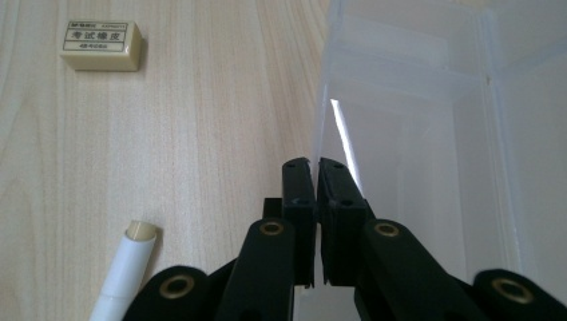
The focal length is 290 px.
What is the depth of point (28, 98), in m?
0.140
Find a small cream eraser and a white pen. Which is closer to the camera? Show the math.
Small cream eraser: pixel (102, 44), depth ≈ 14.0 cm
White pen: pixel (126, 266), depth ≈ 11.1 cm
Compare the depths: 11.1 < 14.0
Closer to the camera: white pen
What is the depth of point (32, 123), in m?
0.136
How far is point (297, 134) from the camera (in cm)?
14.9
